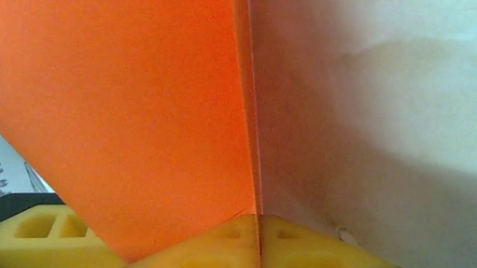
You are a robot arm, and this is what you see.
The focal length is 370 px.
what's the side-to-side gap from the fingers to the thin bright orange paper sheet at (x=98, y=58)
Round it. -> Left by 0.03 m.
